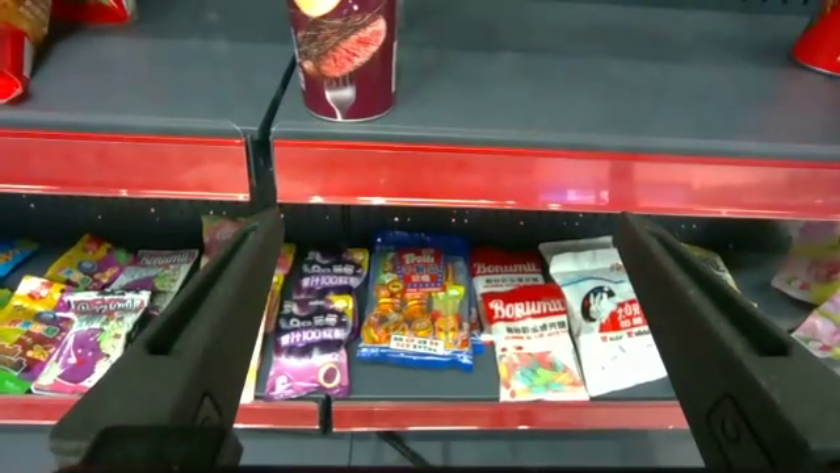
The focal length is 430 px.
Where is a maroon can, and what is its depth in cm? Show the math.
Pixel: (343, 28)
Endpoints: (298, 61), (394, 61)
Span in pixels = 394 − 298 = 96 px
Physical span ≈ 5.8 cm
Distance = focal length × physical span / span in pixels = 430 × 5.8 / 96 = 26.0 cm
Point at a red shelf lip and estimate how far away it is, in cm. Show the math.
Pixel: (355, 172)
Endpoints: (555, 209), (557, 150)
Span in pixels = √((557 − 555)² + (209 − 150)²) = 59 px
Physical span ≈ 3.8 cm
Distance = focal length × physical span / span in pixels = 430 × 3.8 / 59 = 27.7 cm
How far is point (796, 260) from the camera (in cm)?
70.2
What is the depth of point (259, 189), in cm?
28.9
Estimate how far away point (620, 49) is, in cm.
39.8
